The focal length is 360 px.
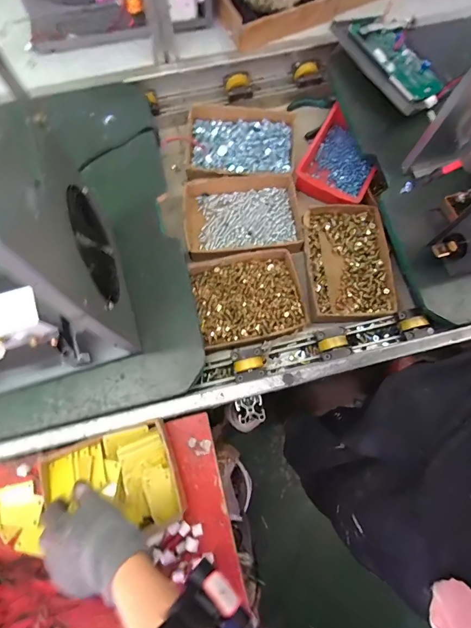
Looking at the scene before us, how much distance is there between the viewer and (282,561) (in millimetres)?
1190

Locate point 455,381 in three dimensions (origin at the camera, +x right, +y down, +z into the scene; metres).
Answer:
(0.243, 0.074, 0.394)

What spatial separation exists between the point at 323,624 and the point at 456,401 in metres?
1.173

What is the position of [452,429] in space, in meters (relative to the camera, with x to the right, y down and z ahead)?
(0.196, 0.104, 0.322)

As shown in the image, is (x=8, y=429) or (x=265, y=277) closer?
(x=8, y=429)

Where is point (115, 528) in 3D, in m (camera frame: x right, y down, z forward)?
(-0.121, 0.217, 0.363)

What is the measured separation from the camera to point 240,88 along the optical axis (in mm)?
755

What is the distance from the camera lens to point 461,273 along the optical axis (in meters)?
0.606

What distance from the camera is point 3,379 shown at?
552mm

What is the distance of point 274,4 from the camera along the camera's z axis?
719 millimetres

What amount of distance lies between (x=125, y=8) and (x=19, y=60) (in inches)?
8.94

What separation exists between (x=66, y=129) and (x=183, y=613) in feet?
2.415

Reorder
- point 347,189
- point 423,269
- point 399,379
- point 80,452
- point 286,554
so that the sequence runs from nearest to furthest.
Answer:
point 399,379, point 80,452, point 423,269, point 347,189, point 286,554

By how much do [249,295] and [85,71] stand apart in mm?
562

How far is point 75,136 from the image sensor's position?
66.0 centimetres

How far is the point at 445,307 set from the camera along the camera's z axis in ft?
1.924

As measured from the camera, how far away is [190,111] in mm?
747

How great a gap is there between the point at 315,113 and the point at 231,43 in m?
0.224

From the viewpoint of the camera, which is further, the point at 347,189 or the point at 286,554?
the point at 286,554

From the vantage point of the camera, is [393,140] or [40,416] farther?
[393,140]

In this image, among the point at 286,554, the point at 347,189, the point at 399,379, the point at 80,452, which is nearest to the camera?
the point at 399,379

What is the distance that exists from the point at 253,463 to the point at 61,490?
876mm

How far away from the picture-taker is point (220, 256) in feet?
2.131
